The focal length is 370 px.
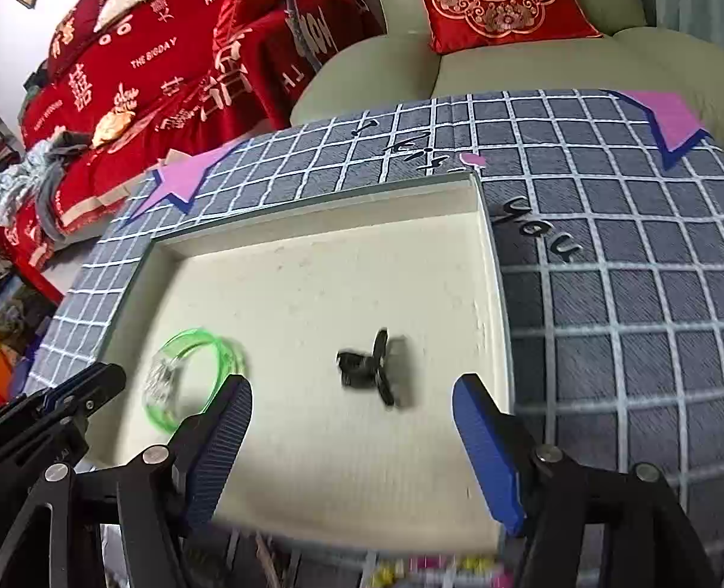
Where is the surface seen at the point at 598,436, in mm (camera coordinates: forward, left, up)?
(143, -116, -70)

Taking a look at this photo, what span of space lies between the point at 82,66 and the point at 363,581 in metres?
2.30

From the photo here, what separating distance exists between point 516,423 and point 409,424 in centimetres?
9.7

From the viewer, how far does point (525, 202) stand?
0.778 ft

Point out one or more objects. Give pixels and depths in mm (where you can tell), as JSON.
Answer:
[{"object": "small black hair clip", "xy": [370, 367], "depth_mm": 186}, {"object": "grey checked cloth", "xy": [660, 328], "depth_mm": 158}, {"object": "bangle", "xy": [226, 358]}, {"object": "tray", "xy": [492, 287], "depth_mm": 188}]

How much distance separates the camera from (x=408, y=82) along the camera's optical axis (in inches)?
22.67

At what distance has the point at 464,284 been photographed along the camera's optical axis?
21.6 centimetres

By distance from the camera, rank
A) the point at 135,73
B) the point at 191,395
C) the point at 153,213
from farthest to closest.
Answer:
the point at 135,73 > the point at 153,213 > the point at 191,395

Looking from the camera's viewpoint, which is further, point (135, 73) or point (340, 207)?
point (135, 73)

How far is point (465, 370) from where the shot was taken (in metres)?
0.19

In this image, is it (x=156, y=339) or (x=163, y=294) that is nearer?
(x=156, y=339)

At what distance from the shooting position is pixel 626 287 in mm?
179

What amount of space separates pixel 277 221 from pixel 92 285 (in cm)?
29.9

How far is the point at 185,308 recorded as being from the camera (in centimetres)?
28.3

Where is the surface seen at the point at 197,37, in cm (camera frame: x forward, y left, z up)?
(112.4, 66.4, 105.1)

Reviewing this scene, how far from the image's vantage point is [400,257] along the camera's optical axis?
0.24 metres

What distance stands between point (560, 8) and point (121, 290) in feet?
3.21

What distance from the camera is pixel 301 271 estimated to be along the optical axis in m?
0.26
